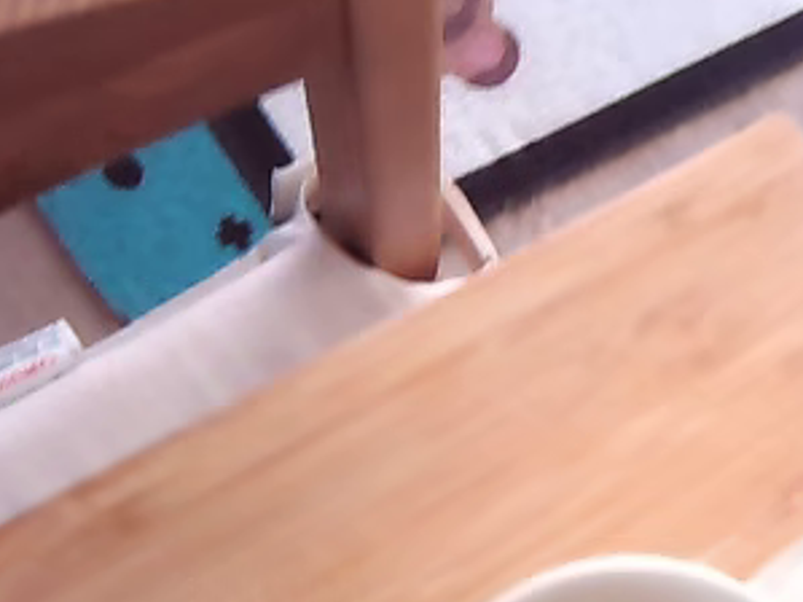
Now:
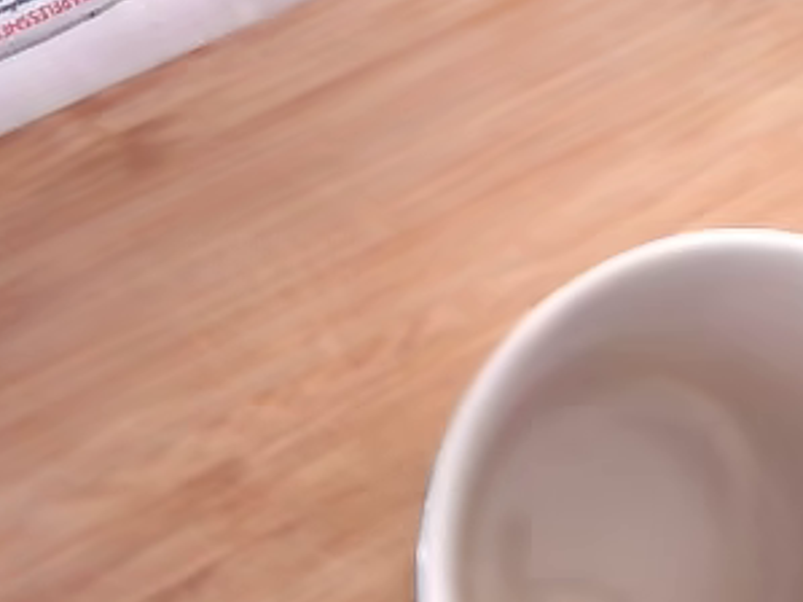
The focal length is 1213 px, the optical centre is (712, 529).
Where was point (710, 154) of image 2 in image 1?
[591, 470]
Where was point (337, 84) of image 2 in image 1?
[287, 449]
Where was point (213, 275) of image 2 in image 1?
out of view
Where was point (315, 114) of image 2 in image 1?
[270, 473]
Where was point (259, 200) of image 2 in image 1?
[226, 545]
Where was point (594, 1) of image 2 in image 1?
[489, 364]
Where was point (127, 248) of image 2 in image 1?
[119, 596]
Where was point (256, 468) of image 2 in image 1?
out of view
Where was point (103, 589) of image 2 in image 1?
out of view
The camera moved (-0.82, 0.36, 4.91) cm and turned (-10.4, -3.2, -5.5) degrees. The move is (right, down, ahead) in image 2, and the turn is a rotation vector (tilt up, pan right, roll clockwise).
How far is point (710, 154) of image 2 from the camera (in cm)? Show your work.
Same point in image 1: (591, 470)
Lens distortion: small
Without the rotation = (591, 470) rotated by (10.4, 3.2, 5.5) degrees = (674, 237)
Disparity in y = 237 - 154 = 83 px
Pixels from centre = 237 - 529 = -292 px
Depth = (focal length * move down - pixels from centre * move ahead) / disparity = (1213 * 0.36 - (-292) * 4.91) / 83 = (436.68 - (-1433.72)) / 83 = 1870.4 / 83 = 22.5 cm
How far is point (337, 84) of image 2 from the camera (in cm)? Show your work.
Same point in image 1: (287, 449)
Lens distortion: small
Without the rotation = (287, 449) rotated by (10.4, 3.2, 5.5) degrees = (370, 188)
Disparity in y = 188 - 84 = 104 px
Pixels from centre = 188 - 529 = -341 px
Depth = (focal length * move down - pixels from centre * move ahead) / disparity = (1213 * 0.36 - (-341) * 4.91) / 104 = (436.68 - (-1674.31)) / 104 = 2110.99 / 104 = 20.3 cm
